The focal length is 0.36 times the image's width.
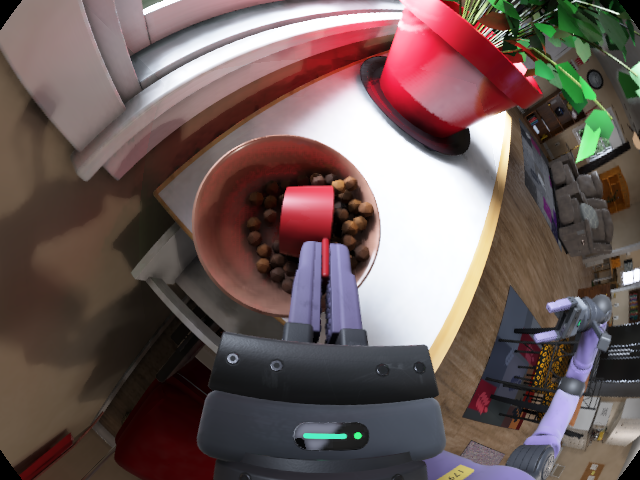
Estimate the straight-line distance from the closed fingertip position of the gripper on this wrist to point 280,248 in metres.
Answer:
0.028

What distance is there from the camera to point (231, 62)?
0.602 ft

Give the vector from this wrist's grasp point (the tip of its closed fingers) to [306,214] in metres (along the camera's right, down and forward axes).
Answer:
(-0.010, -0.022, -0.001)

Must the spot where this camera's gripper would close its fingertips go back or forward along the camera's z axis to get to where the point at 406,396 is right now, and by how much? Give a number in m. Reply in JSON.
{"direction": "back", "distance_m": 0.077}

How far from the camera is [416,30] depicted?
0.197 metres

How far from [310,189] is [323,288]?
0.202 ft

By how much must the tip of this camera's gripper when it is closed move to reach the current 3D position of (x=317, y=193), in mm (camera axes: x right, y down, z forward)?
(-4, -35, 4)

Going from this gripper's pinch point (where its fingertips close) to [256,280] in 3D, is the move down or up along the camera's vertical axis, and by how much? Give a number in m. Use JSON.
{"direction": "down", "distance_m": 0.020}

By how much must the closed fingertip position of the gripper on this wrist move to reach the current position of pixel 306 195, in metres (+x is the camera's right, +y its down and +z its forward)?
(-0.010, -0.034, 0.003)

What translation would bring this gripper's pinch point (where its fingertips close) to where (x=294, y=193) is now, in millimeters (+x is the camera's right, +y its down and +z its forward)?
(-17, -35, 5)

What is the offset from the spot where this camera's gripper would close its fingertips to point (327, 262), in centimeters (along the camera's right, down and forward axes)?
(0.1, 0.3, -1.7)

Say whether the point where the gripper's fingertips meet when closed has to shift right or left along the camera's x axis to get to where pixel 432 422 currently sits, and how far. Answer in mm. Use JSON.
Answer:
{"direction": "right", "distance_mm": 30}

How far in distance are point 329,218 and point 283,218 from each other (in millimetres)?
26

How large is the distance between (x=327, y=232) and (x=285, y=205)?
0.094ft

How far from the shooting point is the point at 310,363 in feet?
0.198

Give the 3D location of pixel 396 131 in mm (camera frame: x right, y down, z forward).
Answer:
(124, -176, 331)

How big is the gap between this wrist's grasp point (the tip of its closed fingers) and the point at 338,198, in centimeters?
6.7

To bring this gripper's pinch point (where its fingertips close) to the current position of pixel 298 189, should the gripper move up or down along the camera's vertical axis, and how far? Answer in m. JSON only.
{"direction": "up", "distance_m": 0.039}

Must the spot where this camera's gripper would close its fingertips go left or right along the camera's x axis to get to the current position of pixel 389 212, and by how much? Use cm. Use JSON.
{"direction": "right", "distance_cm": 8.8}

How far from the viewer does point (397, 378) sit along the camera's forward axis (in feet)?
0.190
